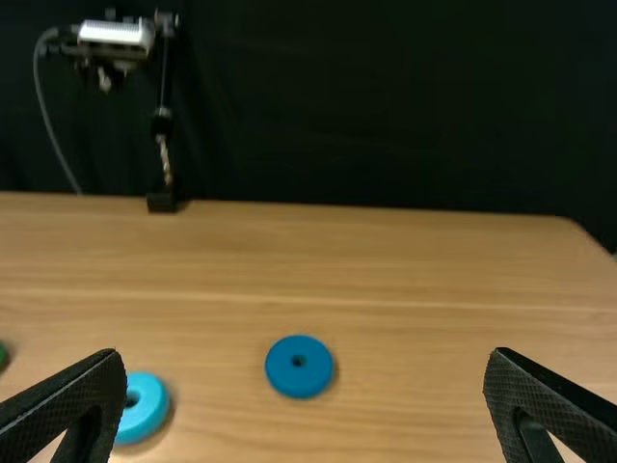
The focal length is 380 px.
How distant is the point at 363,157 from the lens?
712mm

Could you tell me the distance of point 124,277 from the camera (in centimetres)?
48.5

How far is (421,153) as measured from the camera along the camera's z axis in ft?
2.299

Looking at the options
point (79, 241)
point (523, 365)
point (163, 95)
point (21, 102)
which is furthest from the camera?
point (21, 102)

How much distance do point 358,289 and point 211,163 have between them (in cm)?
41.6

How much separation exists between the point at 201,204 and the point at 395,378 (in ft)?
1.398

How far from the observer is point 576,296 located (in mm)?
486

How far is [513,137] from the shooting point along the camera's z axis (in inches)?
26.52

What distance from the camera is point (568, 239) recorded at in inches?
23.58

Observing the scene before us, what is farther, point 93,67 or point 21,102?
point 21,102

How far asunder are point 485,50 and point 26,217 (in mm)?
788

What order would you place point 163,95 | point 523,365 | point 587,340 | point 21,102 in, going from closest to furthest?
point 523,365 < point 587,340 < point 163,95 < point 21,102

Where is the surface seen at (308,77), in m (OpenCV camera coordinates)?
(0.012, -0.269, 0.644)

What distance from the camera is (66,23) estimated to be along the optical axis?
2.000 ft

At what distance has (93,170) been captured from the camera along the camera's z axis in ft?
2.429

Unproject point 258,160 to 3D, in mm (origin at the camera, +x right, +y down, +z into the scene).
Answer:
(-84, -142, 729)

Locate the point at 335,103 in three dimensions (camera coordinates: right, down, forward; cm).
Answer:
(5.8, -23.0, 66.4)

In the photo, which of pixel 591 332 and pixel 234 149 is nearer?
pixel 591 332

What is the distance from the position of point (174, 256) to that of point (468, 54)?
1.847 ft

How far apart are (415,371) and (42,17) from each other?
76.8 centimetres

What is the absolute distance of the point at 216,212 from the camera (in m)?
0.624

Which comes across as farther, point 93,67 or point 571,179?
point 571,179

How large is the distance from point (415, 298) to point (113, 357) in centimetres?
42.9
